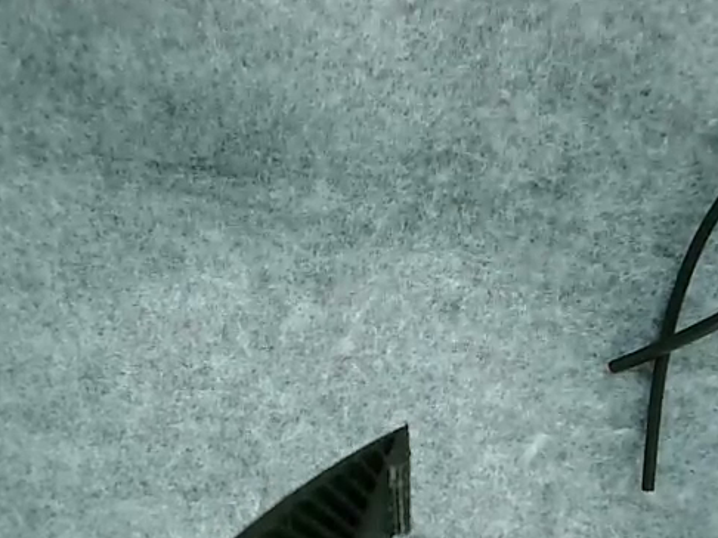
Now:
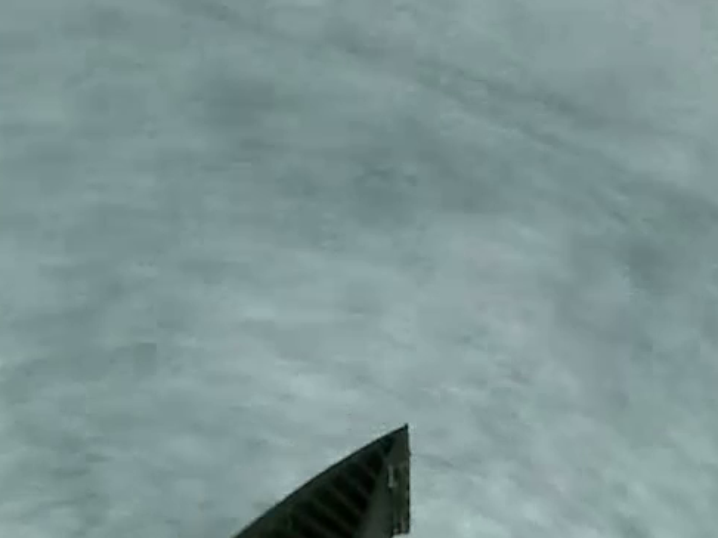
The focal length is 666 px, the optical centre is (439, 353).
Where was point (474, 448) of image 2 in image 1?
[227, 476]
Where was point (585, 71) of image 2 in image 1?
[222, 136]
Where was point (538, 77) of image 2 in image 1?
[184, 149]
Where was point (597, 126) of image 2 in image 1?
[246, 180]
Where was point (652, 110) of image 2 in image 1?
[287, 157]
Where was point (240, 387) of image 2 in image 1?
[14, 467]
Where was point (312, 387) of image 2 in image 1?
[74, 454]
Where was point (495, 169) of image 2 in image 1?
[172, 234]
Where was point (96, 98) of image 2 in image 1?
out of view
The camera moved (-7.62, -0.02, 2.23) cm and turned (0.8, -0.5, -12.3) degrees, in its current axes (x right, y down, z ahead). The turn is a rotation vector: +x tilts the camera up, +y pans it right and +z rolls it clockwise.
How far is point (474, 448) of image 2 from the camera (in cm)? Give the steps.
Same point in image 1: (227, 476)
Lens distortion: small
Without the rotation = (227, 476) rotated by (-0.8, 0.5, 12.3) degrees = (211, 438)
Disparity in x = 211 − 474 = -263 px
Pixels from centre = 211 − 439 = -228 px
Depth = (focal length × move right − pixels from centre × move ahead) ÷ disparity = (666 × (-7.62) − (-228) × 2.23) ÷ (-263) = (-5074.92 − (-508.44)) ÷ (-263) = -4566.48 ÷ (-263) = 17.4 cm
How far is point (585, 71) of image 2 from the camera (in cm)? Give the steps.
Same point in image 1: (222, 136)
Lens distortion: small
Without the rotation = (222, 136) rotated by (-0.8, 0.5, 12.3) degrees = (279, 106)
Disparity in x = 279 − 585 = -306 px
Pixels from centre = 279 − 439 = -160 px
Depth = (focal length × move right − pixels from centre × move ahead) ÷ disparity = (666 × (-7.62) − (-160) × 2.23) ÷ (-306) = (-5074.92 − (-356.8)) ÷ (-306) = -4718.12 ÷ (-306) = 15.4 cm
